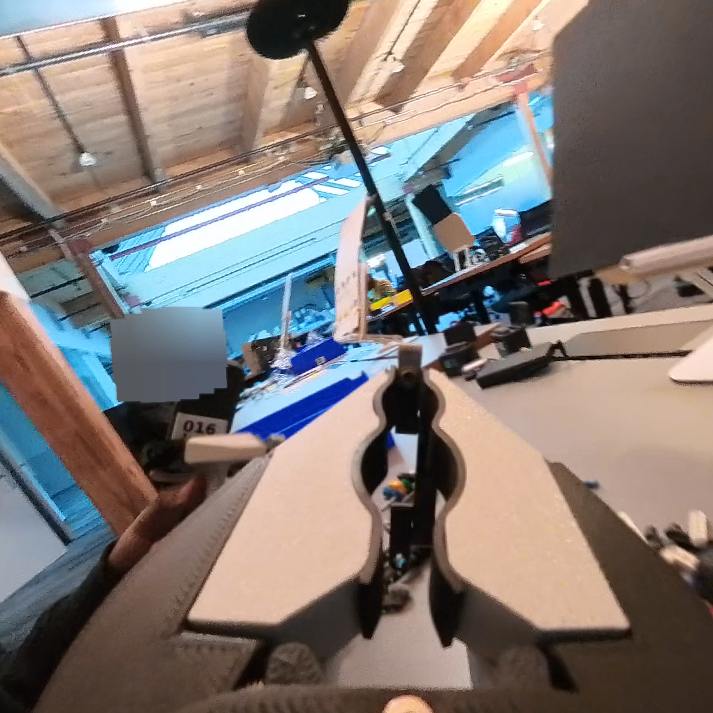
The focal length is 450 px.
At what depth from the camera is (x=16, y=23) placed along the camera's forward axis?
84.93 inches

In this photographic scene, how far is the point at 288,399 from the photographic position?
5.157ft

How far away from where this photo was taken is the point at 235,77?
5.23m

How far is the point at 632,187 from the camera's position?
450 millimetres

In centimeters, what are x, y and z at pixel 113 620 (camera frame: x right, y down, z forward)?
(-3.4, 3.8, 6.5)

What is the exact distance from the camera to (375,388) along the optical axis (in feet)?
0.40

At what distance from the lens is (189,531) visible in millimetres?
79

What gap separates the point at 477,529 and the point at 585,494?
2.3 cm

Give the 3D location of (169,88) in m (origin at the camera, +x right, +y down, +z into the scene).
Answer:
(-1.709, -2.486, 4.947)

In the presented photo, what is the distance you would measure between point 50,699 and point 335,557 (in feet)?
0.13

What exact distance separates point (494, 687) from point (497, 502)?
0.03m

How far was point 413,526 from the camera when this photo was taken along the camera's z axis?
0.502ft

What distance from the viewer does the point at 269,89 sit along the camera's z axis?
5114 millimetres

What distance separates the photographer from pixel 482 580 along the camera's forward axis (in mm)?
64

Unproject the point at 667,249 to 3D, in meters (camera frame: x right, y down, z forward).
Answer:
(0.285, -0.095, 0.397)

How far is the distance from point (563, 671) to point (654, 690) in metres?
0.01

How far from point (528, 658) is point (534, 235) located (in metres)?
3.75
